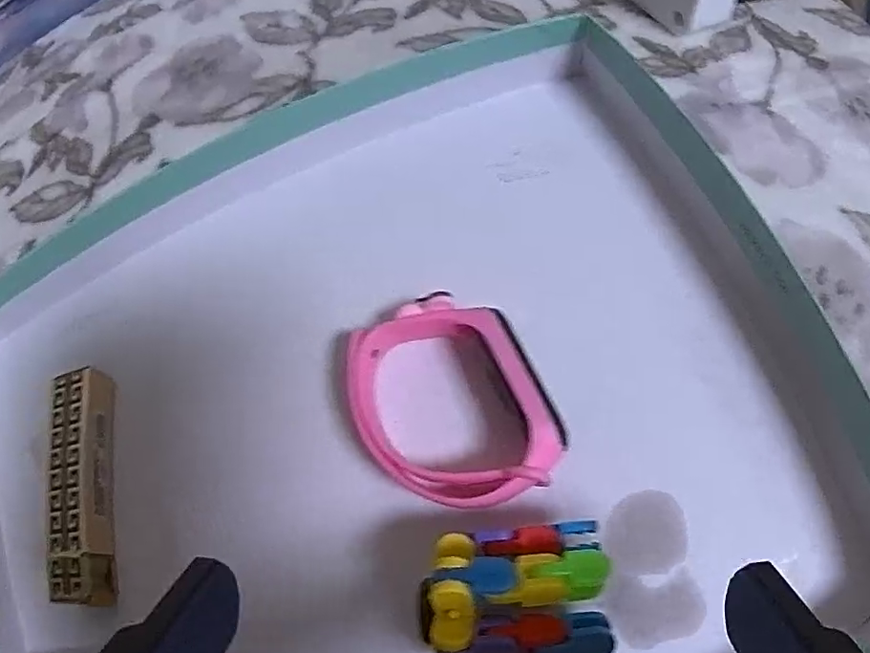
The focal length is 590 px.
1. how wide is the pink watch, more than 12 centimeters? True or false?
False.
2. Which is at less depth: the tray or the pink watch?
The pink watch.
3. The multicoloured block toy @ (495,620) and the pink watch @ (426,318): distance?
About 8.4 centimeters.
